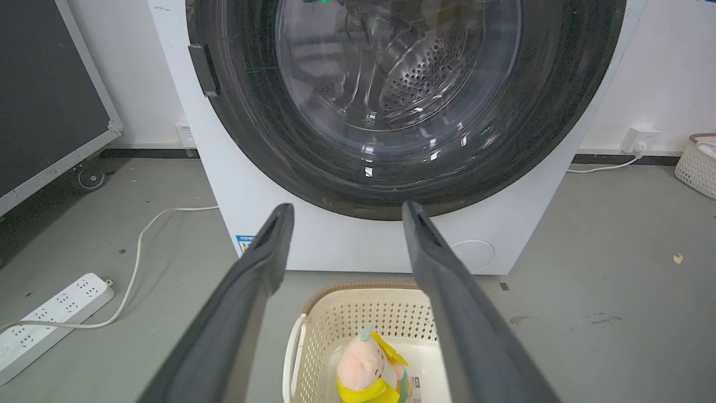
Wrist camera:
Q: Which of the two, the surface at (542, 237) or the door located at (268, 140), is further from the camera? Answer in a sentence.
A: My answer is the surface at (542, 237).
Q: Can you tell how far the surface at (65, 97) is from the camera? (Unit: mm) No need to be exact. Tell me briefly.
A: Around 779mm.
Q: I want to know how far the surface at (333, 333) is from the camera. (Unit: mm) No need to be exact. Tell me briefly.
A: Roughly 481mm from the viewpoint.
